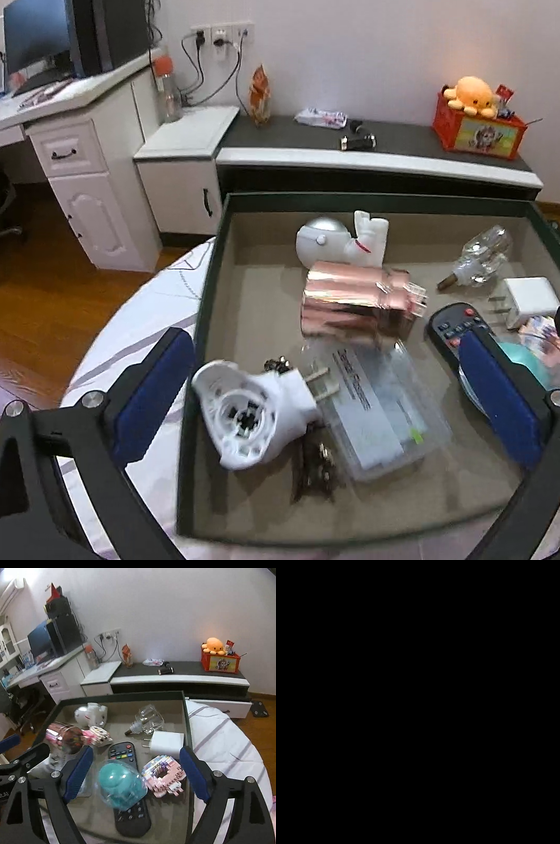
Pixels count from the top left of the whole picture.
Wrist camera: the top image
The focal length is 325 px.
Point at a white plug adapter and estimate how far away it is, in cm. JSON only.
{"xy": [252, 409], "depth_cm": 14.1}
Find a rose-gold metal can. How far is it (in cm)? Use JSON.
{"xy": [358, 305], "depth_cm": 15.0}
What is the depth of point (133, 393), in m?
0.067
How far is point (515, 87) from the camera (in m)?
1.112
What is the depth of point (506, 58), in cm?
103.0
